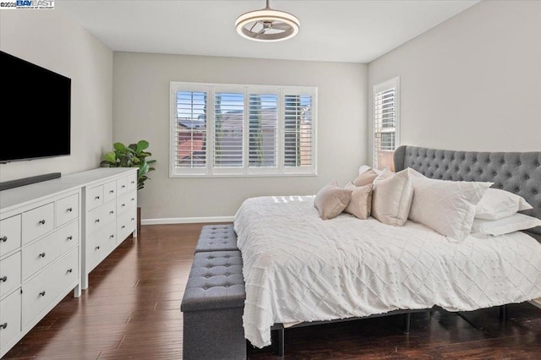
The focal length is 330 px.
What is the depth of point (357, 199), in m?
2.975
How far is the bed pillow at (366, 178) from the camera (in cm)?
330.5
